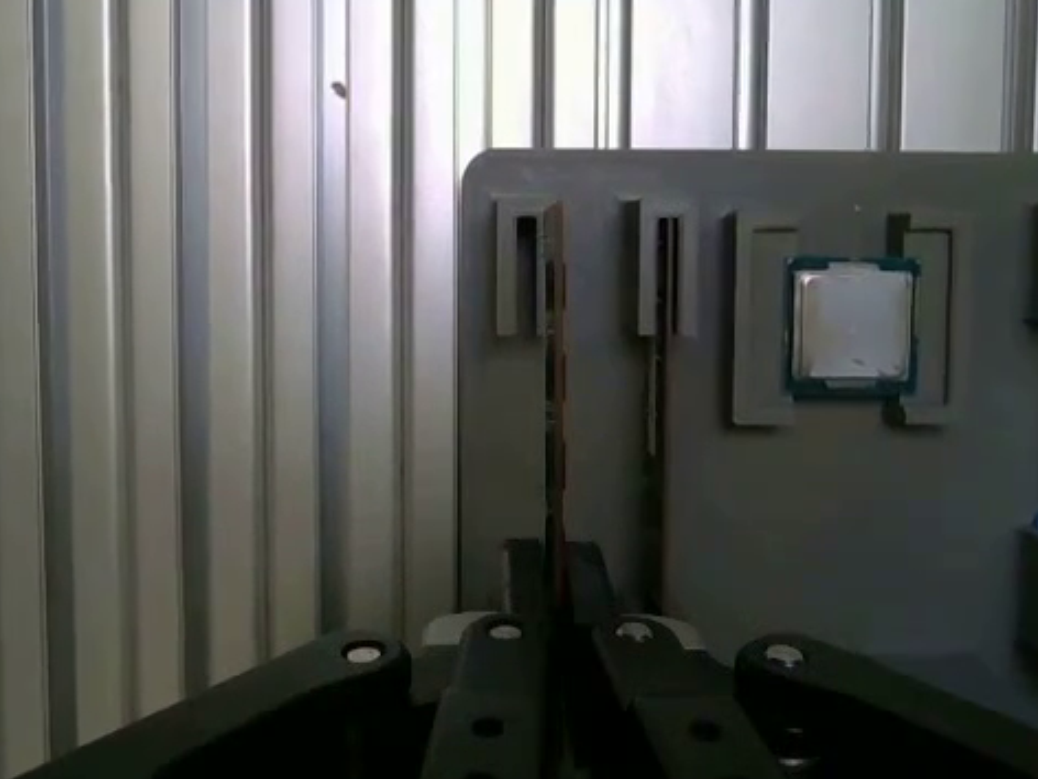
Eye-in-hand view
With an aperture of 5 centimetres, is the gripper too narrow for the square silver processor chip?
Nope
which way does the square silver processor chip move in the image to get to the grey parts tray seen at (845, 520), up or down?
down
